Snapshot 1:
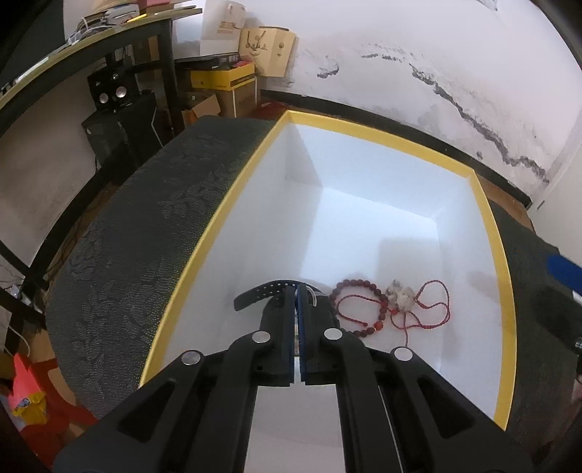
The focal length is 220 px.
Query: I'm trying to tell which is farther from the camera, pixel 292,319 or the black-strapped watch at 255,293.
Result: The black-strapped watch at 255,293 is the farther one.
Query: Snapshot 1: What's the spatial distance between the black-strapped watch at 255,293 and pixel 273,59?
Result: Around 1406 mm, point to point.
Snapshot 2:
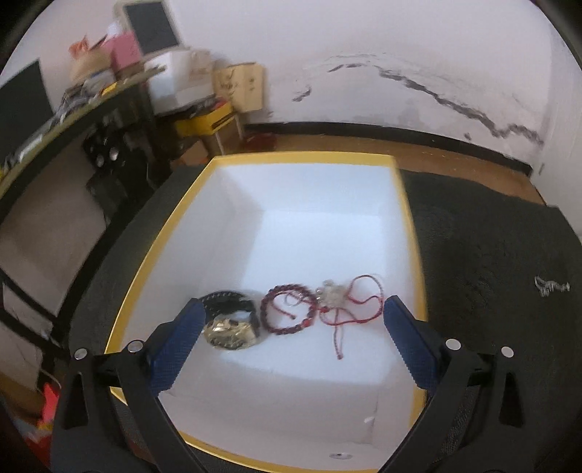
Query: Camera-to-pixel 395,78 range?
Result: That's 1040 mm.
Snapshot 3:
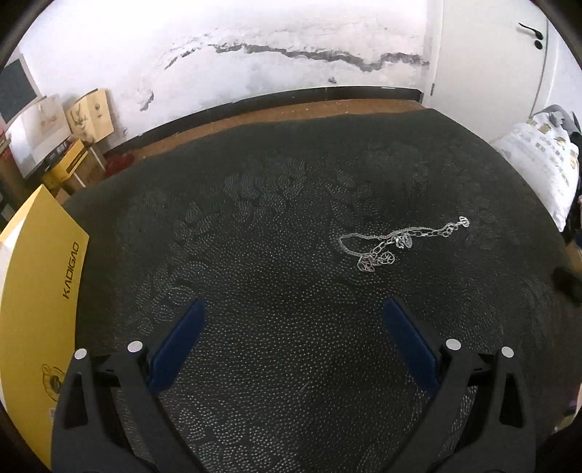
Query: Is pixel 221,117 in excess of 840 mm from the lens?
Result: Yes.
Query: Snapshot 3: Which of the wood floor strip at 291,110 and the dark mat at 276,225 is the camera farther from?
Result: The wood floor strip, it's more distant.
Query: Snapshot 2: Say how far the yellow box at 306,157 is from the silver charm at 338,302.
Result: They're about 180 mm apart.
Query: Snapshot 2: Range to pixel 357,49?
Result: 962 mm or so.
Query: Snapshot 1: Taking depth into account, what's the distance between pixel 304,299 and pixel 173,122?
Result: That's roughly 894 mm.
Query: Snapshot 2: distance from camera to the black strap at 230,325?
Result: 196 mm, roughly.
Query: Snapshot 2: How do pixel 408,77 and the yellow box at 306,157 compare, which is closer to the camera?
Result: That would be the yellow box at 306,157.
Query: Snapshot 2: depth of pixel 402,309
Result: The camera is 93 mm from pixel 402,309.
